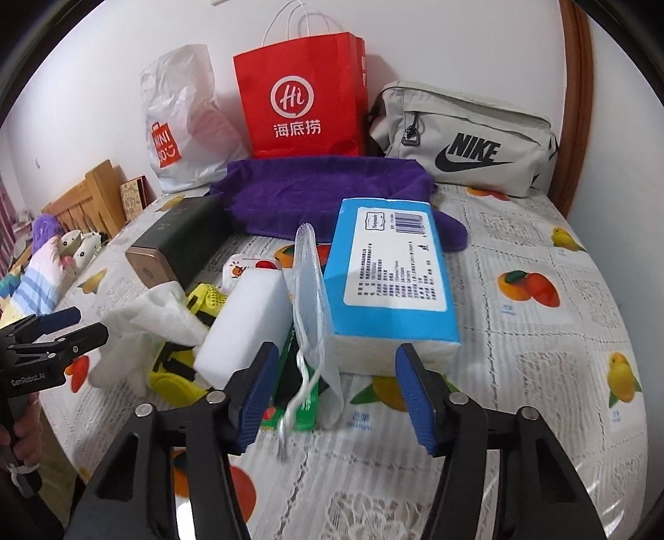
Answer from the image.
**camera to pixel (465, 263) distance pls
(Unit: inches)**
I'd estimate 10.1 inches.

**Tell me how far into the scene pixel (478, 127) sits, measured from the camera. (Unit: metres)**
I'd say 0.324 metres.

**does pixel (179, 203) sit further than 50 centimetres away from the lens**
no

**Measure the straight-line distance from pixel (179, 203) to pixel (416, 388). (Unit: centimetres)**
Roughly 35.2 centimetres in a straight line.

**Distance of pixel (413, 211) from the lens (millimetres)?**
I'd estimate 223 millimetres.

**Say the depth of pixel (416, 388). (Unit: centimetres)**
Looks like 8.3 centimetres.

